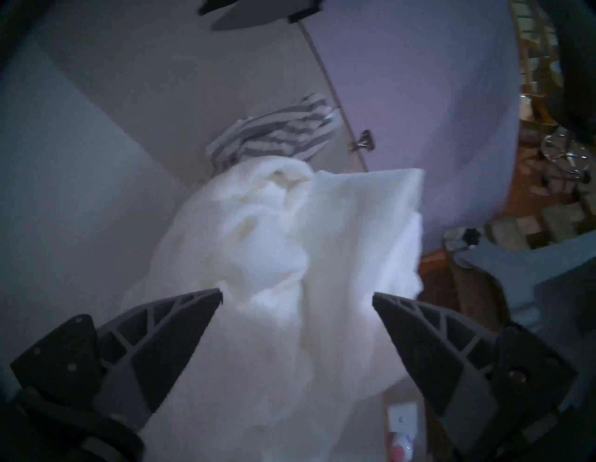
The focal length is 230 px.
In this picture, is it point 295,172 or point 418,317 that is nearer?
point 418,317

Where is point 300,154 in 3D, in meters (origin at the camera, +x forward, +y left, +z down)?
(0.422, -0.009, -0.142)

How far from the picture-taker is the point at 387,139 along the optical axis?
22.45 inches

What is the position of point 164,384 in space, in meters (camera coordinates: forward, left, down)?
(0.067, 0.045, 0.052)

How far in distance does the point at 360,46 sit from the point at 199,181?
1.763ft

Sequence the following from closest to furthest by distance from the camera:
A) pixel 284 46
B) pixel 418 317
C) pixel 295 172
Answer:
pixel 418 317, pixel 295 172, pixel 284 46

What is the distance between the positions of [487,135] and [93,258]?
102.2 centimetres

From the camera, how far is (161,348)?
2.70 inches

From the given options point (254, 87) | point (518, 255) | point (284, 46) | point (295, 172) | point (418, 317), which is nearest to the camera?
point (418, 317)

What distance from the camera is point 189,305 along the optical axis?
0.279ft

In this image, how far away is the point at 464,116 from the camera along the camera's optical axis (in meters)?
0.509

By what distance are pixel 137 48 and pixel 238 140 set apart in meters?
0.313

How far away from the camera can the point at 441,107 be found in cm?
49.7

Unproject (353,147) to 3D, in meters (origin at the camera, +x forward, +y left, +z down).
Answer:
(0.577, -0.149, -0.214)

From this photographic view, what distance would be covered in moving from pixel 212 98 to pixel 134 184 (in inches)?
11.76

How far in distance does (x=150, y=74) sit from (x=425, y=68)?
603 millimetres

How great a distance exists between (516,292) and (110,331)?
797 mm

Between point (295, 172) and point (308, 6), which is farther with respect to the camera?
point (295, 172)

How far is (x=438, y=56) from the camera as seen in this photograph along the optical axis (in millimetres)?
403

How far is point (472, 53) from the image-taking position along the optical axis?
38.3cm

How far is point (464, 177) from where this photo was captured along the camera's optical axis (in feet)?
2.189

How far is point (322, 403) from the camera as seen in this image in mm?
188

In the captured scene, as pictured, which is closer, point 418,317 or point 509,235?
point 418,317
